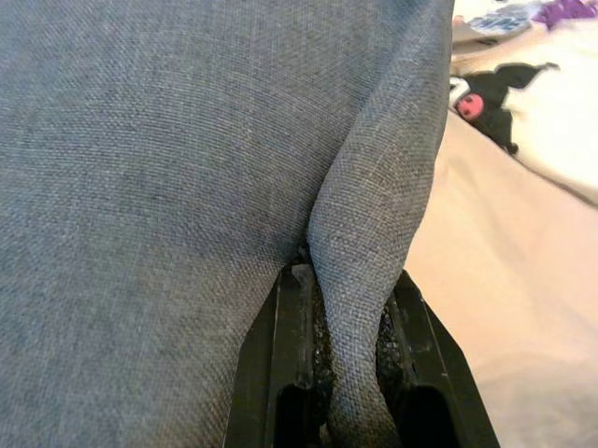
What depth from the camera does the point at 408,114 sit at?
9.1 centimetres

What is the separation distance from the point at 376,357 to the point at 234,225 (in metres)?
0.043

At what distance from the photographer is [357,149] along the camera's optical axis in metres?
0.089

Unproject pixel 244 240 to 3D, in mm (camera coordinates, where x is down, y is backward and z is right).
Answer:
(5, -91, -13)

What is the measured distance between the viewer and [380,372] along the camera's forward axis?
70mm

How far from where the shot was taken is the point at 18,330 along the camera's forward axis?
7.7cm

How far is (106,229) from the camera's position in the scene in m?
0.084

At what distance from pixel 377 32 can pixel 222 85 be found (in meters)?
0.057

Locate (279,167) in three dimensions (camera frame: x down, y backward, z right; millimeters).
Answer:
(-14, -98, -5)

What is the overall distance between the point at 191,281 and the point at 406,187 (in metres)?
0.053

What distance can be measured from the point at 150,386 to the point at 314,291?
0.124 ft

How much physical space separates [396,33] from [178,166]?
8.3cm

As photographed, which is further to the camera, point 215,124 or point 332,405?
point 215,124

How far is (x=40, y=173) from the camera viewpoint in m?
0.089

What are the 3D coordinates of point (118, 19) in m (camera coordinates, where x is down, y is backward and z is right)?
(-0.056, -0.105, -0.050)

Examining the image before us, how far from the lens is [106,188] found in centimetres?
8.7

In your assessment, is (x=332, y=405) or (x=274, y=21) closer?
(x=332, y=405)

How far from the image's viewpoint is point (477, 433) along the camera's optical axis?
58 mm

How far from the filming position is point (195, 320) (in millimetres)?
82

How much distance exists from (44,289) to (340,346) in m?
0.063
